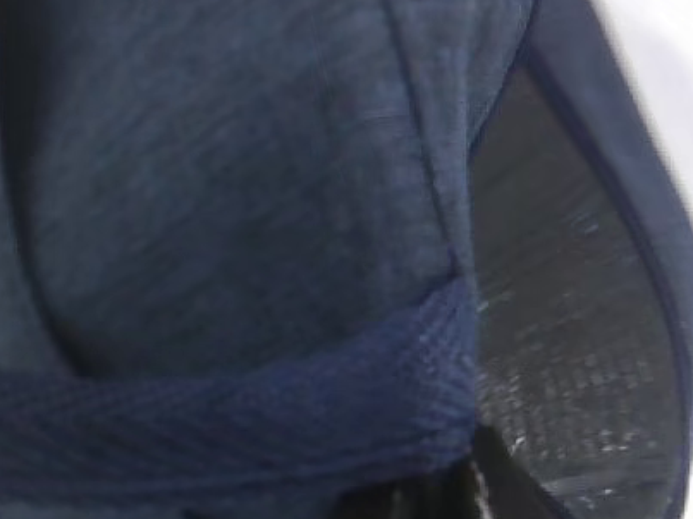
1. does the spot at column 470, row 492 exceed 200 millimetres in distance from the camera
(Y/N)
N
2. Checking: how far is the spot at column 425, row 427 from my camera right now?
96 millimetres
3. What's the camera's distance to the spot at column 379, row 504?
93 millimetres
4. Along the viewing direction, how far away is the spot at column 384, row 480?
97 millimetres
